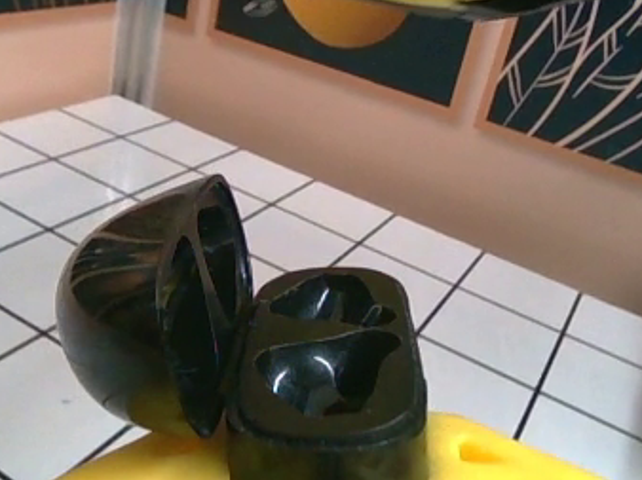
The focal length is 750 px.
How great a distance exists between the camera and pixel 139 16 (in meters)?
0.917

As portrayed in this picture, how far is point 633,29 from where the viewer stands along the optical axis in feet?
2.269

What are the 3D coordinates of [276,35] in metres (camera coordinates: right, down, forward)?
(-0.053, -0.242, 0.870)

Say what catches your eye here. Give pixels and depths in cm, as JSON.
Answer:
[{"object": "open case", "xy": [318, 380], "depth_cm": 8.3}]

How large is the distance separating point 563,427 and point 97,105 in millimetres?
637

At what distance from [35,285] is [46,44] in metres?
0.388

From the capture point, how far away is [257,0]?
85.8 centimetres

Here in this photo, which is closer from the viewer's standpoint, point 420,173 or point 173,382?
point 173,382

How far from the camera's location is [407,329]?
3.37 inches

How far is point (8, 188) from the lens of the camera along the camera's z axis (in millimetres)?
672

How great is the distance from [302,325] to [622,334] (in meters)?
0.656

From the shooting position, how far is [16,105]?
32.42 inches

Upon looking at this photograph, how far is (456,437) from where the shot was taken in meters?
0.083

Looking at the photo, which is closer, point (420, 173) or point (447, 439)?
point (447, 439)

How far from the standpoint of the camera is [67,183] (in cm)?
70.4

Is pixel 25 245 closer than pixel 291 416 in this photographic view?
No

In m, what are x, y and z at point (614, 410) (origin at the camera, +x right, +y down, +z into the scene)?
(0.220, 0.128, 0.576)

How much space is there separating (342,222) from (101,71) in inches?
15.63
